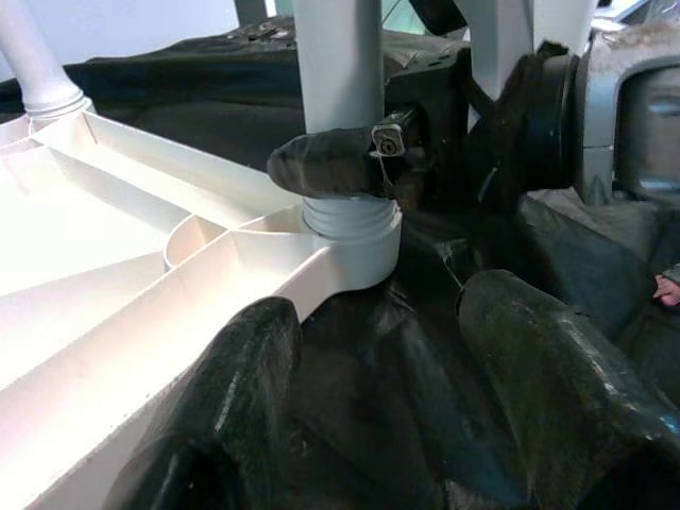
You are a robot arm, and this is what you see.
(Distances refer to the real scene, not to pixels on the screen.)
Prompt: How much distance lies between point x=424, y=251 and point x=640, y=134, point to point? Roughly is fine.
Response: Approximately 13 centimeters.

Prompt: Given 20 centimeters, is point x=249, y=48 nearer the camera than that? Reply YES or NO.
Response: NO.

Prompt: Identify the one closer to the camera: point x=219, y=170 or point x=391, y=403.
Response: Point x=391, y=403.

